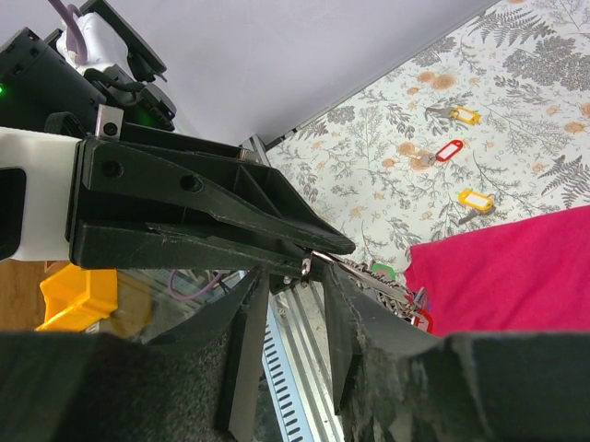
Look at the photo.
If the camera wanted to lean toward the yellow-tagged key located at x=470, y=198, which way would it lean, left or right?
Right.
Suppose the picture is shown in a mirror. Does the yellow-tagged key located at x=470, y=198 then appear on the right?
No.
